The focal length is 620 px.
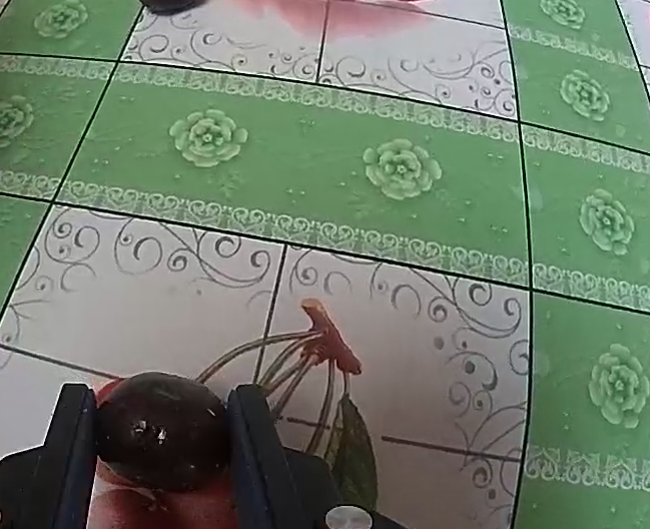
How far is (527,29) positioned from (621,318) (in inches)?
4.53

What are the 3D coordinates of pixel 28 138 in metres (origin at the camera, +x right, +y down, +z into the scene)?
(-0.092, -0.040, 0.174)

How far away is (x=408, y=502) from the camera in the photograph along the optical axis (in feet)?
0.44

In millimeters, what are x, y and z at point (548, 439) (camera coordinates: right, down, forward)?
(58, 42, 143)

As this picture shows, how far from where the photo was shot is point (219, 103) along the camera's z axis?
0.608 ft

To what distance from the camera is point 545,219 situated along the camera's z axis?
174mm

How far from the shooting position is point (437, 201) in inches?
6.83

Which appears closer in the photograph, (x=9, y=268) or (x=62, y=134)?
(x=9, y=268)

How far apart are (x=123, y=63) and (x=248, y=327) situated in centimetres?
10.5

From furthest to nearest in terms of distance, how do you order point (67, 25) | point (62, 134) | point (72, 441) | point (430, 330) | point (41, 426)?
point (67, 25)
point (62, 134)
point (430, 330)
point (41, 426)
point (72, 441)

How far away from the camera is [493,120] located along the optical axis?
19.0cm

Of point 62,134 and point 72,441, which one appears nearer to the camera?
point 72,441

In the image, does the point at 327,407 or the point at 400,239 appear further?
the point at 400,239

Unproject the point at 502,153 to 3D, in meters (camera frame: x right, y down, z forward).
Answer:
(0.056, -0.033, 0.184)

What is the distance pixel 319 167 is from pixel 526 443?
0.308ft

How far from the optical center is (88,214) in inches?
6.35

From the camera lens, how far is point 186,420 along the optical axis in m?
0.11

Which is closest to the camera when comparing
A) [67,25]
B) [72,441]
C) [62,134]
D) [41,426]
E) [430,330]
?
[72,441]

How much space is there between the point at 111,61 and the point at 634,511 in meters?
0.21

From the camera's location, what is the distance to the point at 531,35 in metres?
0.21

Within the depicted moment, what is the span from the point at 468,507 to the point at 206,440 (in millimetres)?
67

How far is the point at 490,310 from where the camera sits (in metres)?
0.16

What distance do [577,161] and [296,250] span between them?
0.322 feet
